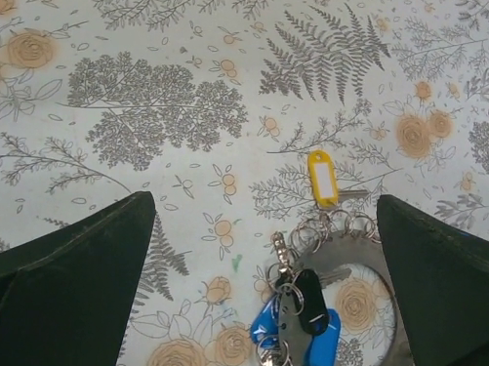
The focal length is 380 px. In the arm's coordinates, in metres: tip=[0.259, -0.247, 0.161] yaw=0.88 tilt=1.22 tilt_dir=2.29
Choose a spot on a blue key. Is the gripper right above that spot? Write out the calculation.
Blue key: pixel (324, 346)
Going straight down, the gripper lands at: (183, 236)
Gap right in the picture ≈ 0.106 m
Gap up in the picture ≈ -0.076 m
Picture right, in the arm's axes = (cos(yaw), sin(yaw)) = (cos(0.88), sin(0.88)) = (0.637, 0.771)
Picture up, in the arm's axes = (-sin(yaw), cos(yaw)) = (-0.771, 0.637)
Move = gap right × picture right + gap up × picture up = 0.106 × (0.637, 0.771) + (-0.076) × (-0.771, 0.637) = (0.126, 0.033) m
Target = tip + move = (0.259, -0.247) + (0.126, 0.033) = (0.385, -0.214) m
Distance to move = √(0.126² + 0.033²) = 0.130 m
Lined up (within 0.02 m)? 0.130 ≥ 0.02, so no
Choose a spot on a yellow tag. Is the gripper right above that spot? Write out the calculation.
Yellow tag: pixel (319, 161)
Going straight down, the gripper lands at: (183, 236)
Gap right in the picture ≈ 0.110 m
Gap up in the picture ≈ 0.068 m
Picture right, in the arm's axes = (cos(yaw), sin(yaw)) = (cos(0.88), sin(0.88)) = (0.637, 0.771)
Picture up, in the arm's axes = (-sin(yaw), cos(yaw)) = (-0.771, 0.637)
Move = gap right × picture right + gap up × picture up = 0.110 × (0.637, 0.771) + 0.068 × (-0.771, 0.637) = (0.018, 0.128) m
Target = tip + move = (0.259, -0.247) + (0.018, 0.128) = (0.277, -0.119) m
Distance to move = √(0.018² + 0.128²) = 0.129 m
Lined up (within 0.02 m)? 0.129 ≥ 0.02, so no
